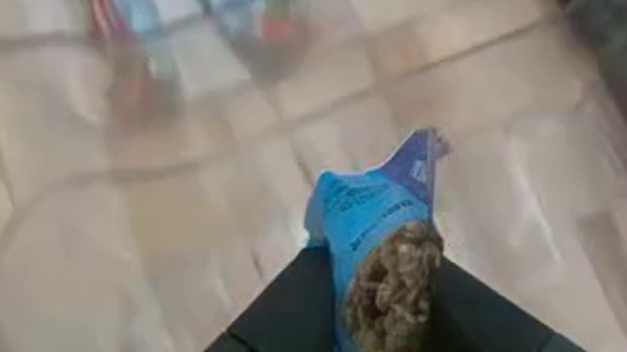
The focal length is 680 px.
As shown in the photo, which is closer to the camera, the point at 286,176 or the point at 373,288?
the point at 373,288

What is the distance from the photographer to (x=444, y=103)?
31.4cm

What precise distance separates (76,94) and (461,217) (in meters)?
0.182

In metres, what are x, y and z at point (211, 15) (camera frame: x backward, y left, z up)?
(-0.320, 0.049, 0.076)

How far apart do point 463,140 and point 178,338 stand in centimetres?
15.2

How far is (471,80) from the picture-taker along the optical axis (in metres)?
0.318

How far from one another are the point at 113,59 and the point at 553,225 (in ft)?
0.698

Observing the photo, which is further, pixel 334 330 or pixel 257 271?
pixel 257 271

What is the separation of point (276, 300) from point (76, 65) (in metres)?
0.258

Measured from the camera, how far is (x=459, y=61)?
0.321m

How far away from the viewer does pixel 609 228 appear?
0.984ft

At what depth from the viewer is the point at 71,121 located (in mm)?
303

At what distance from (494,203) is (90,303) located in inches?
7.03

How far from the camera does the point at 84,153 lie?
29.9 cm

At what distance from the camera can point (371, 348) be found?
0.285 feet

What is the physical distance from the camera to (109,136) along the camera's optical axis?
0.302 meters

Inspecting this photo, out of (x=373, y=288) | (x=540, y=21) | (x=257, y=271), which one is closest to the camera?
(x=373, y=288)

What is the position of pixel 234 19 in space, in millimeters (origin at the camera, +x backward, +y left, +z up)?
(-318, 38, 74)

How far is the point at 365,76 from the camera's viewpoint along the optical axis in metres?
0.316

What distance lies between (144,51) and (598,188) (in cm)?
21.7

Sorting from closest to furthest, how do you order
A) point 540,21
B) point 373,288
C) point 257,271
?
point 373,288
point 257,271
point 540,21

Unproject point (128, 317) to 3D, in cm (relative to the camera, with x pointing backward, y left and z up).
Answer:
(-28.0, 7.7, -5.8)

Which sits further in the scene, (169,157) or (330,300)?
(169,157)
